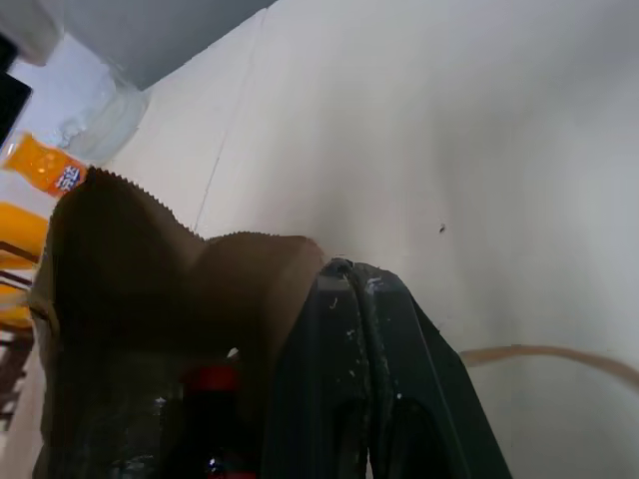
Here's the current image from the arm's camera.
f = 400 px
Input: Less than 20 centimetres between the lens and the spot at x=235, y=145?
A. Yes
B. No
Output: B
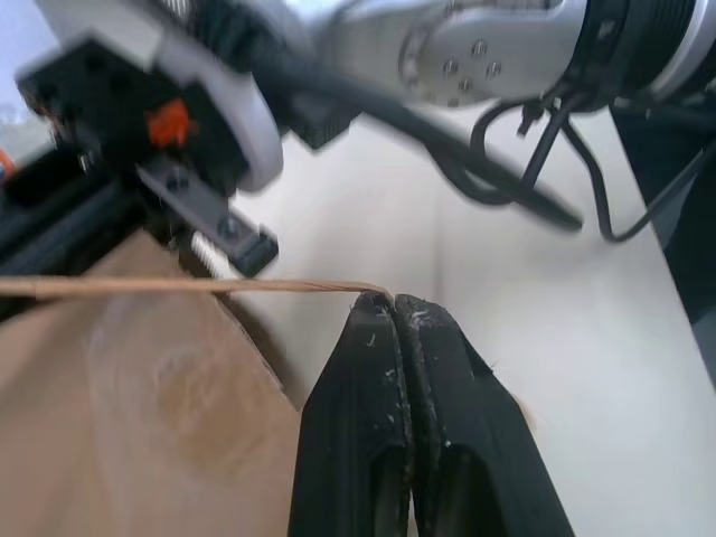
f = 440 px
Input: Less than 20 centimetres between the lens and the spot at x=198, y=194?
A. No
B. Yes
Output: B
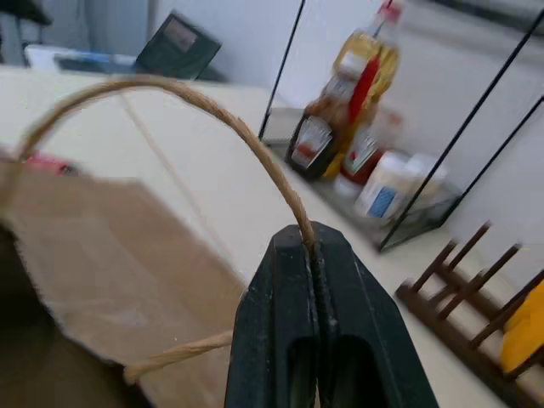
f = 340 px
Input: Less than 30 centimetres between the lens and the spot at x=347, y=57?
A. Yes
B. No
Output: B
